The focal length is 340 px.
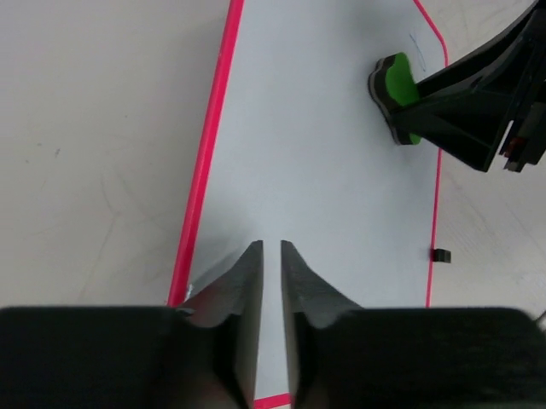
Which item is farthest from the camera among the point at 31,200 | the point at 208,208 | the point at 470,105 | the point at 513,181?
the point at 513,181

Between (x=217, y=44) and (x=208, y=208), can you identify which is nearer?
(x=208, y=208)

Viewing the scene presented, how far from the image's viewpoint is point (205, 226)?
14.5 cm

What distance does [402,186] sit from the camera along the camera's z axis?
0.295 metres

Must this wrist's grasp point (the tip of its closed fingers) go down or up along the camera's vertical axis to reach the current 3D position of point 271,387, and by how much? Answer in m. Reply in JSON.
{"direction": "down", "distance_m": 0.072}

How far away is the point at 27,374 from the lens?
3.0cm

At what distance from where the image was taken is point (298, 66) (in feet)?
0.659

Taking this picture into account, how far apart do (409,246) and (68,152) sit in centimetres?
34.1

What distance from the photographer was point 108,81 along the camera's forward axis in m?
0.345

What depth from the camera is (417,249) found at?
12.38 inches

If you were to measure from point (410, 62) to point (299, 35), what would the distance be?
16.3 centimetres

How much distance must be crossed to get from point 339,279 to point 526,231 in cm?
29.3

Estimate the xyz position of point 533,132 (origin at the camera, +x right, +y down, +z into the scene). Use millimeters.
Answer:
(154, -46, 196)

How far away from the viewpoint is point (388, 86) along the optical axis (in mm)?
251

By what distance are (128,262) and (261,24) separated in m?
0.246

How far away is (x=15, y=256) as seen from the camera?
31.0 cm

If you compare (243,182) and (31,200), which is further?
(31,200)

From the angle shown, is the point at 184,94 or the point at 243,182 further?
the point at 184,94

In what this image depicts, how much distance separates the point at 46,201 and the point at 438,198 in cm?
40.7

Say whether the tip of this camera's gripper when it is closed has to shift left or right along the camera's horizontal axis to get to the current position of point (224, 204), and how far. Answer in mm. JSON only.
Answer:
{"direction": "left", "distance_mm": 21}

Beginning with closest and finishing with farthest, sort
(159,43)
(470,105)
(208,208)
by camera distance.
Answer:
(208,208)
(470,105)
(159,43)

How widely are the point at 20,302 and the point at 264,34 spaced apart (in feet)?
1.037

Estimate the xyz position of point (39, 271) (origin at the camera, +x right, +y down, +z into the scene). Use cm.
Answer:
(-22.0, 5.8, 31.0)

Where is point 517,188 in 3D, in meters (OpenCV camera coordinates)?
(0.282, -0.025, 0.385)

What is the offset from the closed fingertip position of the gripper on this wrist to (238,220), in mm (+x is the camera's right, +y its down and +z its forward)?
(-16, -12, 11)

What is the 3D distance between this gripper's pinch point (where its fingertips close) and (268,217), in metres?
0.029

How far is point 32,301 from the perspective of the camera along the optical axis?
0.306 m
